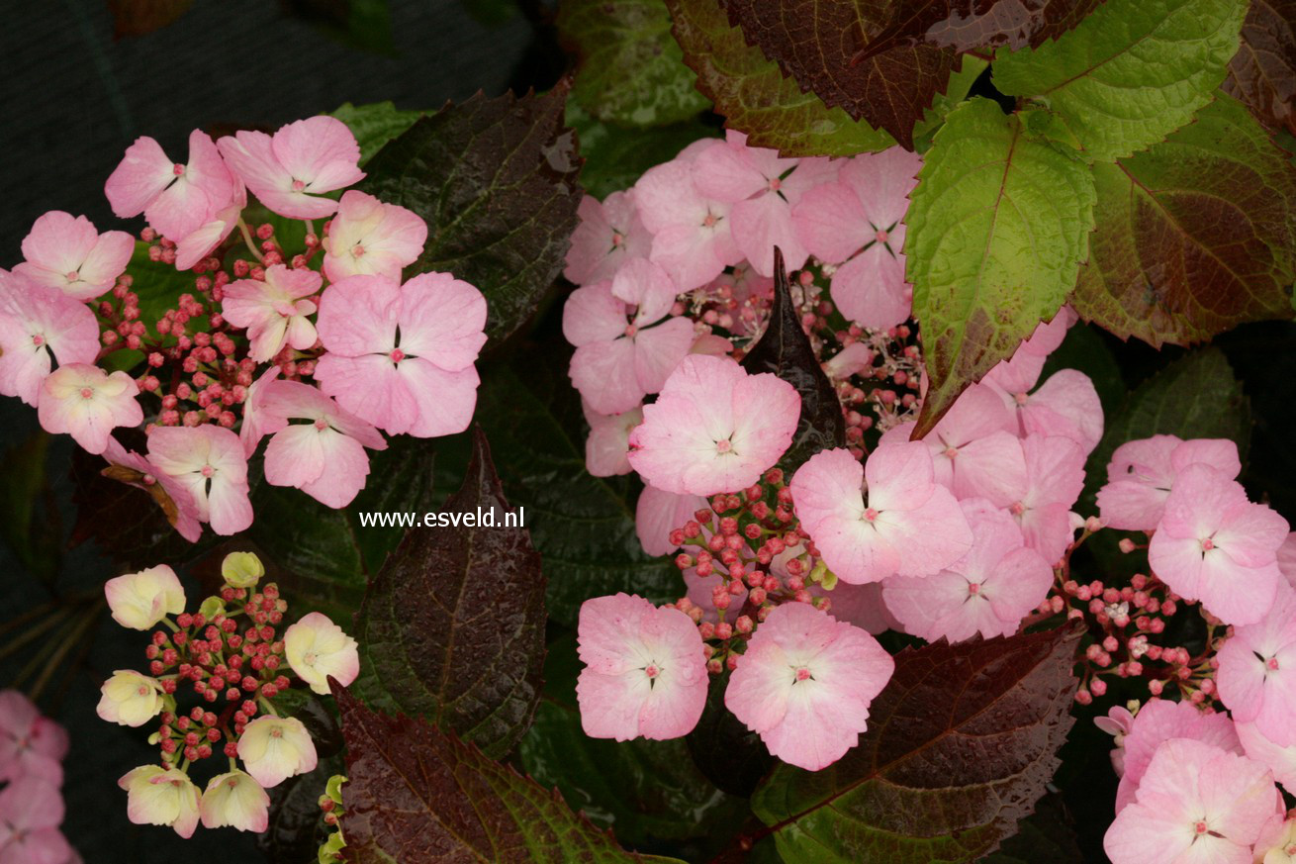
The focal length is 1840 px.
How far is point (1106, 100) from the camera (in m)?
0.437
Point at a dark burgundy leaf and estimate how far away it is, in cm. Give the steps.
Location: (936, 758)
Endpoints: (783, 856), (1073, 662)
Span in the image = √((1073 − 783)² + (856 − 662)²) = 349 px
True span ≈ 8.0 cm
Depth = focal length × true span ÷ span in the image = 1840 × 8.0 ÷ 349 = 42.2 cm
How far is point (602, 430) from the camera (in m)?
0.486
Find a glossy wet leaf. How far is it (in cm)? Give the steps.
Location: (990, 245)
Endpoints: (925, 432), (1016, 118)
Span in the image = √((1016 − 925)² + (432 − 118)²) = 327 px
True span ≈ 7.6 cm
Depth = focal length × true span ÷ span in the image = 1840 × 7.6 ÷ 327 = 42.8 cm
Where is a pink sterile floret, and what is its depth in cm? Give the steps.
Location: (879, 513)
Endpoints: (792, 485), (971, 542)
Span in the image = √((971 − 792)² + (542 − 485)²) = 188 px
True span ≈ 4.2 cm
Depth = focal length × true span ÷ span in the image = 1840 × 4.2 ÷ 188 = 41.1 cm
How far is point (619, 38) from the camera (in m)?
0.558
